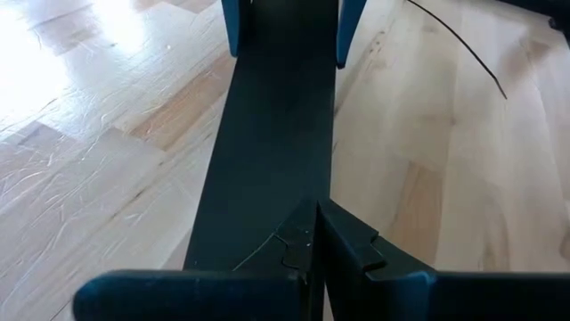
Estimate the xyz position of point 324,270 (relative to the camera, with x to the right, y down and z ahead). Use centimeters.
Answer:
(1.2, 3.4, 9.1)

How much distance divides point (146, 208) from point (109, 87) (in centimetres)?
11.0

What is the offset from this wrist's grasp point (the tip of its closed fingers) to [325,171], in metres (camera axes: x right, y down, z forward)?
(0.006, -0.015, 0.010)

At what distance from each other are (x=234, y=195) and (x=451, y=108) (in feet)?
0.764

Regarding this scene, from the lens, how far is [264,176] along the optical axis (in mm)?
116

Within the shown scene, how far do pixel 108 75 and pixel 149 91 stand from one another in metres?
0.036

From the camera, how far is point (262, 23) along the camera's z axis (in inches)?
5.97

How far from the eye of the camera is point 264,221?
0.108m

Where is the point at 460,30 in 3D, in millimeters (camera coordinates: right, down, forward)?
(216, -164, 356)

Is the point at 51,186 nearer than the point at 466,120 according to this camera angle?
Yes

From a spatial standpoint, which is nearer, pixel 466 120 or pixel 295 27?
pixel 295 27

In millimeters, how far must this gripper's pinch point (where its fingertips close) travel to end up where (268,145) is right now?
34

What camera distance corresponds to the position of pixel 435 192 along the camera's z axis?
201 mm

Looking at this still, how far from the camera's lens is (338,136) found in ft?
0.716

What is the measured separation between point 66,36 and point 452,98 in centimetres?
34.8

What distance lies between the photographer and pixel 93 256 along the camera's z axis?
0.472ft

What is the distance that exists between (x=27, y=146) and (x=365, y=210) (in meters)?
0.213

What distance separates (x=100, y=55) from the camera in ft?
0.768

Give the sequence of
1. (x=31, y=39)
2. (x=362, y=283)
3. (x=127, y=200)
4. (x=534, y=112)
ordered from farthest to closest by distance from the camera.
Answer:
(x=534, y=112) → (x=31, y=39) → (x=127, y=200) → (x=362, y=283)

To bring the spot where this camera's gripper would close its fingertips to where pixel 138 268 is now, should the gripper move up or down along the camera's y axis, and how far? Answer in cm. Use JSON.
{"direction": "down", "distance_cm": 3.4}

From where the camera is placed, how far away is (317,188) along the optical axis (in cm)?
11.6

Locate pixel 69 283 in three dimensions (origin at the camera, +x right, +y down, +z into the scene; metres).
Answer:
(-0.103, 0.057, 0.135)

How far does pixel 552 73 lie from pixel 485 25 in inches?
4.05

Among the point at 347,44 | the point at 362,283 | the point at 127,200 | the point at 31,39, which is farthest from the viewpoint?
the point at 31,39

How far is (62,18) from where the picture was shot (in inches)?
10.10

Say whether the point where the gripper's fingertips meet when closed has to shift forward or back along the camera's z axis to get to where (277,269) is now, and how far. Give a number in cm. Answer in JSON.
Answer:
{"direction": "back", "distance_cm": 5.1}

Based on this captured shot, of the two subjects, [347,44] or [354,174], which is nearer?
[347,44]
